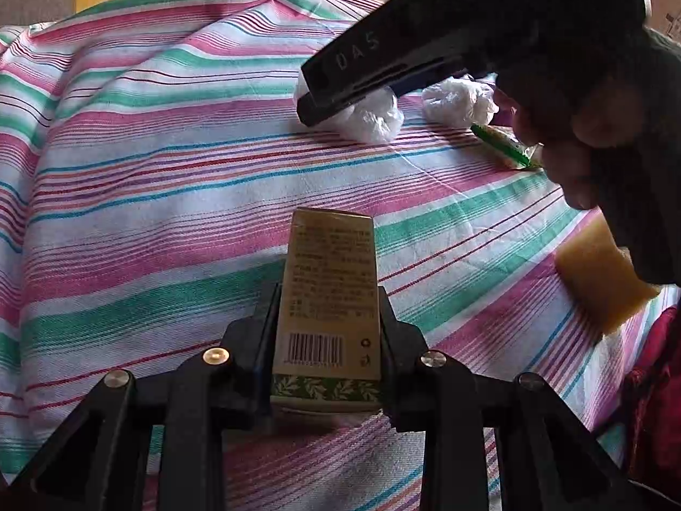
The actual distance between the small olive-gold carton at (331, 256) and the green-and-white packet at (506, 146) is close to 20.7 centimeters.
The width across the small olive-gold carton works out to 2.8 centimeters.
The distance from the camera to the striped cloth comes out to 14.6 centimeters.
